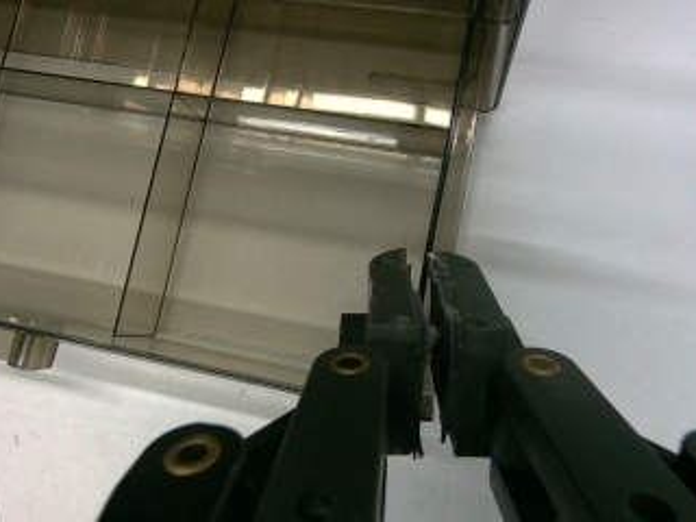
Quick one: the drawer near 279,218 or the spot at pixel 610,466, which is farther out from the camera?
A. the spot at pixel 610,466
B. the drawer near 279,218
B
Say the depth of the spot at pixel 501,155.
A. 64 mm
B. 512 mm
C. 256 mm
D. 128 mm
D
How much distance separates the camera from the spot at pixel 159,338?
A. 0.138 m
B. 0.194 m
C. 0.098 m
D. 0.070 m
A
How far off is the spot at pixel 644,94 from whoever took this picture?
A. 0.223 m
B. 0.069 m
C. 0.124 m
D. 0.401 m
C
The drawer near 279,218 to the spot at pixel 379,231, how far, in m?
0.029 m.
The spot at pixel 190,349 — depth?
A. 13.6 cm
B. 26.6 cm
A
